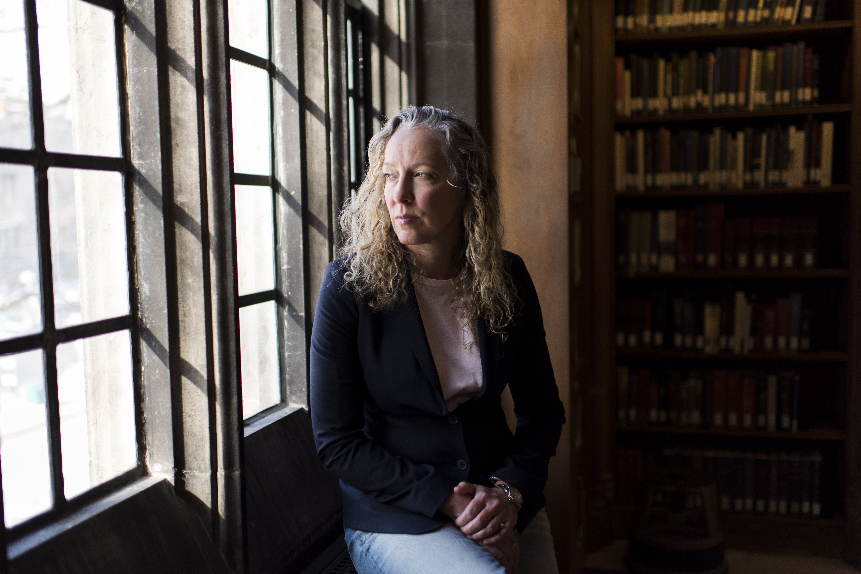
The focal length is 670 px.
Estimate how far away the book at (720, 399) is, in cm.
343.6
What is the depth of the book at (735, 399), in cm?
341.4
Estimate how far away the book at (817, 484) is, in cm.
332.2
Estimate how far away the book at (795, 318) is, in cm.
332.0
